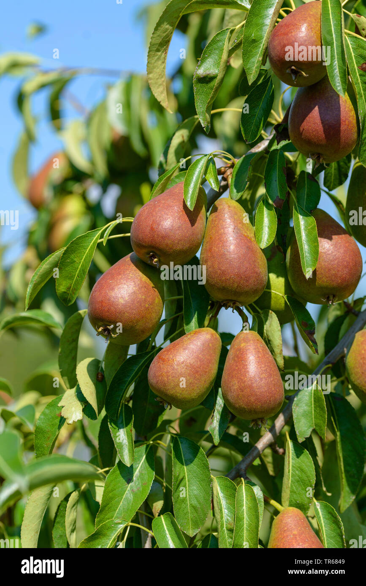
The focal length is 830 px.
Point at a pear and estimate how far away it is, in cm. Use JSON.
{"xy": [232, 256], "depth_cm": 70.0}
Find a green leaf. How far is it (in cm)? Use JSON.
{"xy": [210, 74], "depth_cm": 72.2}
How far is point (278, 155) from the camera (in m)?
0.746
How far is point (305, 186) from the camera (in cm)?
76.5
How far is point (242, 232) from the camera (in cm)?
71.7
